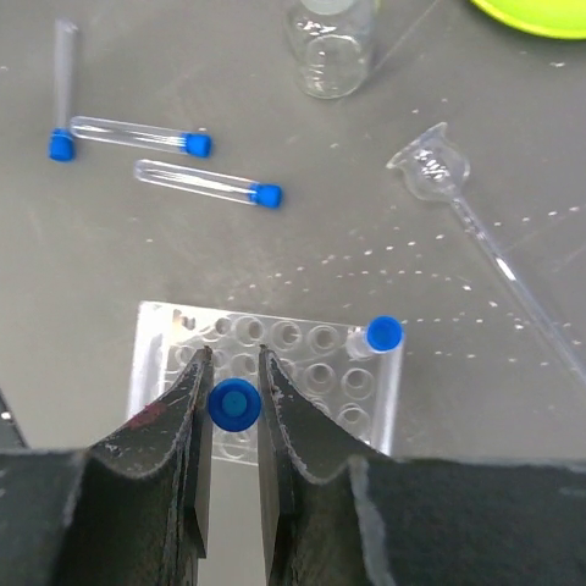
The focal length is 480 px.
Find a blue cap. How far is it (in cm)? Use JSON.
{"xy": [235, 399], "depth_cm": 11.9}
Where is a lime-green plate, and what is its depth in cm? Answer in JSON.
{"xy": [563, 25], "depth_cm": 24.1}
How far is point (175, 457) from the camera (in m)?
0.073
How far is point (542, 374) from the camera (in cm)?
24.7
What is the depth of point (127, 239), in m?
0.287
